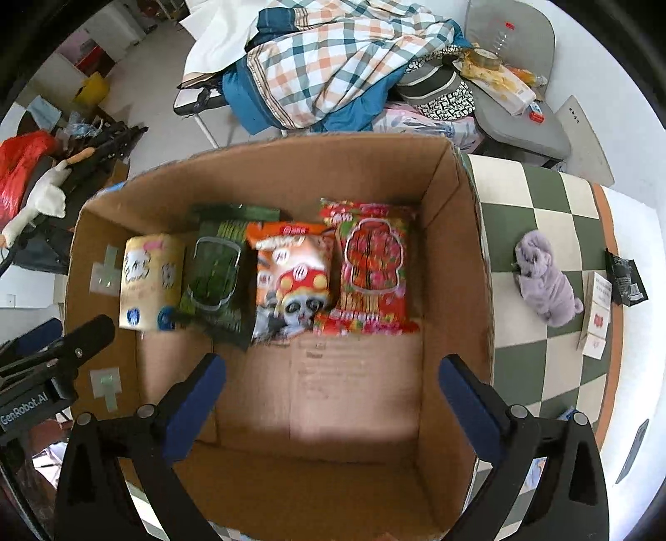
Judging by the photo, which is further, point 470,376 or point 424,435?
point 424,435

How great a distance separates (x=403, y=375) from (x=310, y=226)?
5.93 inches

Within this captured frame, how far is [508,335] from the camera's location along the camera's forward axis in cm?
20.9

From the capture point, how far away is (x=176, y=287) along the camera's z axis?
223 mm

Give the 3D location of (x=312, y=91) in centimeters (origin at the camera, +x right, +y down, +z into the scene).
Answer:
(-4.8, -50.6, 54.3)

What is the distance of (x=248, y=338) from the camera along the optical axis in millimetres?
221

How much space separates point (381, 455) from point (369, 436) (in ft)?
0.09

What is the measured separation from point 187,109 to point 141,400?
0.92m

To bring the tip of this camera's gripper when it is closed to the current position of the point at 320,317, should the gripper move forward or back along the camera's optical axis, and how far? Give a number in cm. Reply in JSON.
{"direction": "forward", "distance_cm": 6.0}

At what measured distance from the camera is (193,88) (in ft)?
2.06

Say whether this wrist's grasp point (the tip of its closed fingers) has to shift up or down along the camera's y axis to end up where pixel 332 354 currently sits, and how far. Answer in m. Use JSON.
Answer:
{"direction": "down", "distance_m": 0.026}

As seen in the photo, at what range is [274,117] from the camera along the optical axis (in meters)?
0.67

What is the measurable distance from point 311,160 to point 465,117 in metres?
0.76

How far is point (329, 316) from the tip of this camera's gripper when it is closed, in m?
0.06

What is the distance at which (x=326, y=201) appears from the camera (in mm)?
201

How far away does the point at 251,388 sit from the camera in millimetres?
222

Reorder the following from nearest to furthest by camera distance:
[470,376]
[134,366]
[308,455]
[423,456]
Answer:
[470,376], [423,456], [308,455], [134,366]

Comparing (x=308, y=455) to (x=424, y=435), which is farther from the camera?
(x=308, y=455)

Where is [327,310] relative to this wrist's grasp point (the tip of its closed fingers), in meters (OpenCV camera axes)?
(-0.004, -0.016, 0.061)

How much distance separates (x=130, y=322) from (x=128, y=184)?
130 millimetres

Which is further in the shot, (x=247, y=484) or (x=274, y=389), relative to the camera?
(x=274, y=389)

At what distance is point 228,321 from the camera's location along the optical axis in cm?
20.6

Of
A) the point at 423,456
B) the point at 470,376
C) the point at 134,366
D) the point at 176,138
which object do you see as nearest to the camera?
the point at 470,376

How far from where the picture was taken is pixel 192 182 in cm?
16.3

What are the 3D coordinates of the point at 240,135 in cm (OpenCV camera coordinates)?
(-44.9, -73.2, 107.4)

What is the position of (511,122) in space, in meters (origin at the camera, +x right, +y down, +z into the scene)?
(0.554, -0.493, 0.524)

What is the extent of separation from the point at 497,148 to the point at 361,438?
0.86 meters
